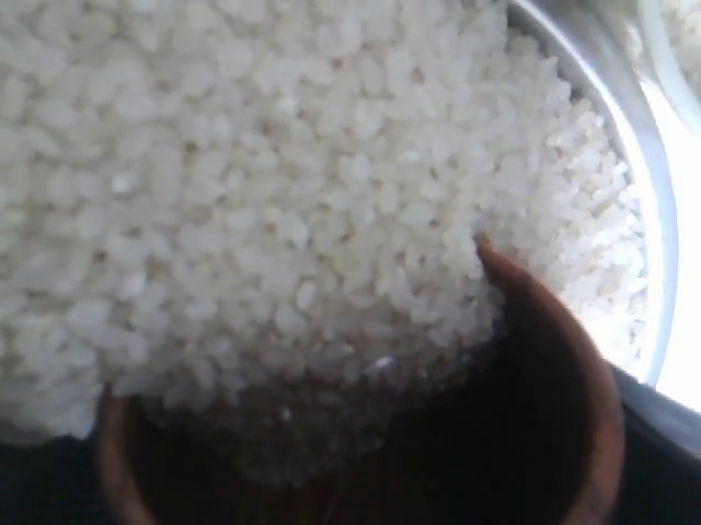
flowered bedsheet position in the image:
No flowered bedsheet in this image.
rice (x, y):
275,164
